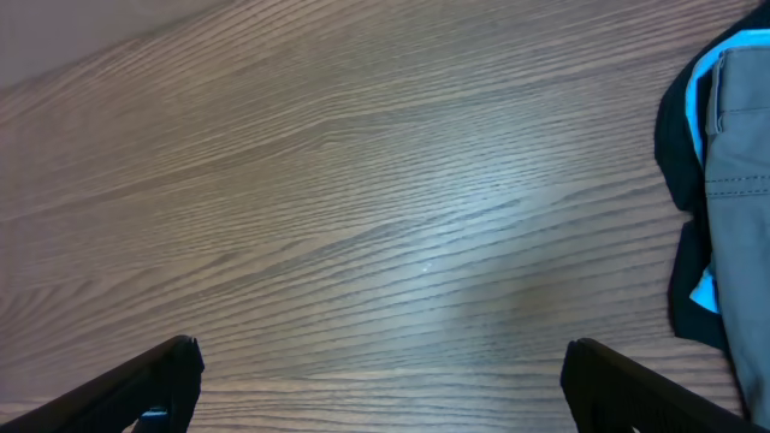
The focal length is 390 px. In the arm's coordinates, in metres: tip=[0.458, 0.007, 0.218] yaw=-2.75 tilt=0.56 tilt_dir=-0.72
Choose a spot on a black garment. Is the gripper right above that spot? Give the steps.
Black garment: at (674, 138)
Going straight down, the gripper lands at: (457, 276)
Gap right in the image ≈ 0.150 m
Gap up in the image ≈ 0.100 m
Image right, in the arm's axes = (cos(yaw), sin(yaw)) = (cos(-2.75), sin(-2.75)) = (-0.924, -0.382)
Image up, in the arm's axes = (-sin(yaw), cos(yaw)) = (0.382, -0.924)
Move = gap right · image right + gap up · image up = 0.150 · (-0.924, -0.382) + 0.100 · (0.382, -0.924) = (-0.100, -0.150) m
Goal = tip + move = (0.458, 0.007) + (-0.100, -0.150) = (0.358, -0.143) m
Distance to move = √((-0.100)² + (-0.150)²) = 0.180 m
Lined up (within 0.02 m)? 0.180 ≥ 0.02, so no
